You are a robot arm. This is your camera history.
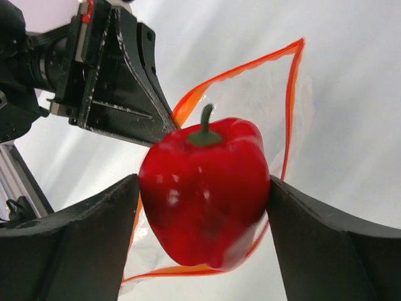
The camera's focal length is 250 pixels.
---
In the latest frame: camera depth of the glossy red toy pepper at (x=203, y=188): 116 mm
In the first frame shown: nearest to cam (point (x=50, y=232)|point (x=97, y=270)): Point (x=50, y=232)
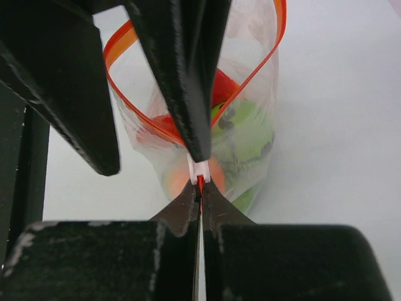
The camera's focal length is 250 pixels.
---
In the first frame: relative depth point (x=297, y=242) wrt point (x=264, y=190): -30 mm
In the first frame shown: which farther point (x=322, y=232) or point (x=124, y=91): Point (x=124, y=91)
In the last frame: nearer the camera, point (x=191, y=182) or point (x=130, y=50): Point (x=191, y=182)
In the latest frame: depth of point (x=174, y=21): 80 mm
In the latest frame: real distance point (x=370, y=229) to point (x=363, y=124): 170 mm
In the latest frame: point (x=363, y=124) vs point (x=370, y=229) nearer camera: Point (x=370, y=229)
